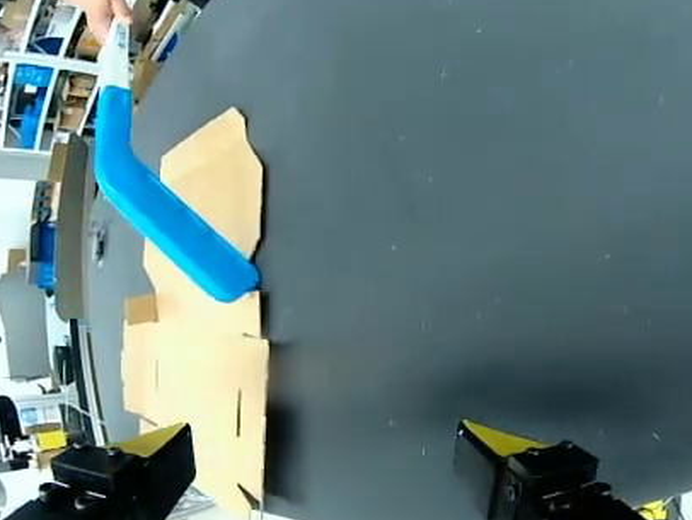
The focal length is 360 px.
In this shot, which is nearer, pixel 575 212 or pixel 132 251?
pixel 575 212

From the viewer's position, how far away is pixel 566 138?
0.473 ft

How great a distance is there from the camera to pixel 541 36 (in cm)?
15.0

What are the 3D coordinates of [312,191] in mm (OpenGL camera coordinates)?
(-23, 48, -248)

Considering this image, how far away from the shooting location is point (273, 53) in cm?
30.3

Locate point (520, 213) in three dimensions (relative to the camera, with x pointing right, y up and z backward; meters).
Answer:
(0.084, 0.024, -0.158)

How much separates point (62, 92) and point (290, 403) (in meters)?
3.56

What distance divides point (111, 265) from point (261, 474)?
562 mm

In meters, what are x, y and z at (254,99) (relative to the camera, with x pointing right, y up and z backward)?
(-0.084, 0.155, -0.311)

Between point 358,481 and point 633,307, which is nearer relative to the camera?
point 633,307

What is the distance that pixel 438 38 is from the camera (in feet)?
0.63

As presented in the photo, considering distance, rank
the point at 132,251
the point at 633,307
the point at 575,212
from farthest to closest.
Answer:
1. the point at 132,251
2. the point at 575,212
3. the point at 633,307

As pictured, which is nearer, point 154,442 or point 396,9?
point 154,442

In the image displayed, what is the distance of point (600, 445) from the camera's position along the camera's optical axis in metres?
0.12

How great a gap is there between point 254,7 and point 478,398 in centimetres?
45.0

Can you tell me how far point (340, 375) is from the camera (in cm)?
21.8

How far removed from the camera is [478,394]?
161 mm

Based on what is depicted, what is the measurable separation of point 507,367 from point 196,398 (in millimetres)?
306

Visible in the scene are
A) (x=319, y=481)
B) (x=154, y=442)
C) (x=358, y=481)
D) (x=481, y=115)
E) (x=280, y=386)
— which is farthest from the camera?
(x=280, y=386)

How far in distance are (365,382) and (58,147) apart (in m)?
2.77

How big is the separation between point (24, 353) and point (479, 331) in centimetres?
340.8

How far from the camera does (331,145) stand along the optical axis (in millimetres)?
241

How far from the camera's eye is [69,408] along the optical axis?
104.7 cm
